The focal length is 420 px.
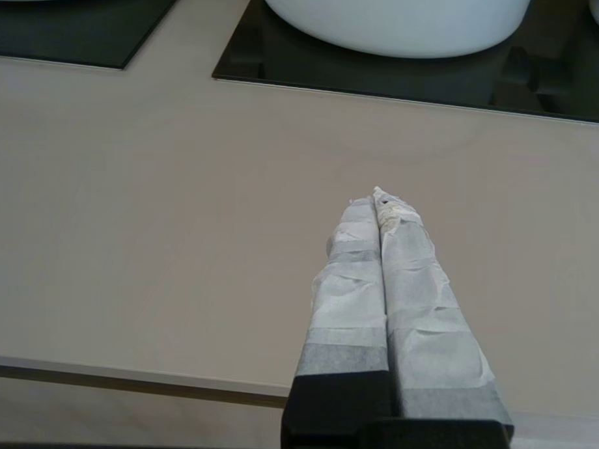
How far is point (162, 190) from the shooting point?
30.8 cm

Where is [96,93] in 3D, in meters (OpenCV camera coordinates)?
(-0.172, -0.112, 0.377)

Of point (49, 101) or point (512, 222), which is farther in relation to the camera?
point (49, 101)

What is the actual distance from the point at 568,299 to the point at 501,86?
218 mm

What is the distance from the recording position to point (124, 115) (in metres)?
0.359

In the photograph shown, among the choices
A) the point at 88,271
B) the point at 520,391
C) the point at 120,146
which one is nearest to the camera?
the point at 520,391

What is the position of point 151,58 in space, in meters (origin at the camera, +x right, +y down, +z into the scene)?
(-0.137, -0.155, 0.408)

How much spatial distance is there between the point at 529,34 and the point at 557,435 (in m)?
0.404

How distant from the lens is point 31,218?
0.972 ft

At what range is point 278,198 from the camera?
11.79 inches

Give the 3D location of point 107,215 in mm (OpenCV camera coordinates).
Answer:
(-128, -6, 296)

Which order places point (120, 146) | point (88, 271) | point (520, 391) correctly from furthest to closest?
point (120, 146) > point (88, 271) > point (520, 391)

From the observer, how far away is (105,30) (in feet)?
1.433

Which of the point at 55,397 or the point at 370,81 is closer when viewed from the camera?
the point at 55,397

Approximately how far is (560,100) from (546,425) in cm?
29.0

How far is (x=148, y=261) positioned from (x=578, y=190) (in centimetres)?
30.8

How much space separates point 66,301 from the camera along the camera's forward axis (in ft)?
0.844

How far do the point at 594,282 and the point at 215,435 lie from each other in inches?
9.61

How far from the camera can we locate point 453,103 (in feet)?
1.174

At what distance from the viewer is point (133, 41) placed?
423 mm

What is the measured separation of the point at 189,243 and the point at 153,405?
99 millimetres

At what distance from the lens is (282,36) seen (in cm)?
42.6
